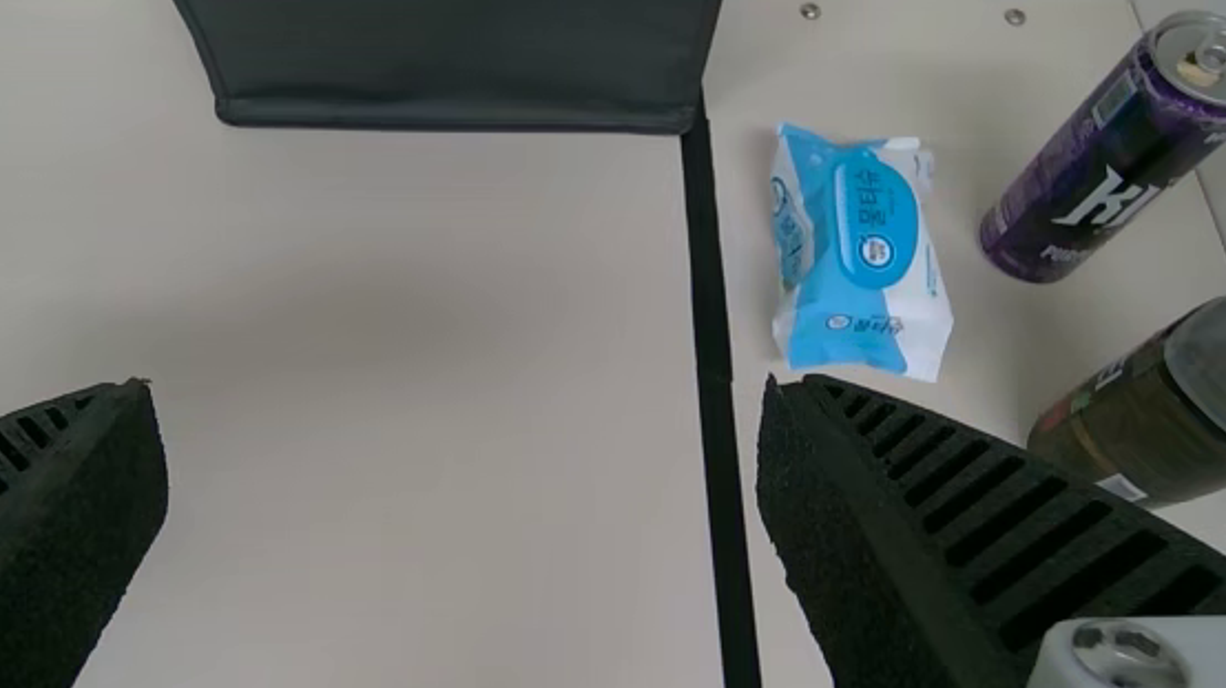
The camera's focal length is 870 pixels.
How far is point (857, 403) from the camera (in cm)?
10.3
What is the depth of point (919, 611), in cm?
7.3
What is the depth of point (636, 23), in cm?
47.4
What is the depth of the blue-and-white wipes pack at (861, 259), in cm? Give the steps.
Actual size: about 12.1 cm
Endpoints: (860, 143), (863, 362)
Size in the image = sqrt((863 - 860)^2 + (362 - 143)^2) = 219 px
Distance from the camera = focal length * actual size / size in the image = 870 * 12.1 / 219 = 48.1 cm
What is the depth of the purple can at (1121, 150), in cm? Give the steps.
Actual size: about 5.6 cm
Endpoints: (1079, 108), (1162, 191)
Size in the image = sqrt((1162 - 1079)^2 + (191 - 108)^2) = 117 px
Distance from the camera = focal length * actual size / size in the image = 870 * 5.6 / 117 = 41.6 cm
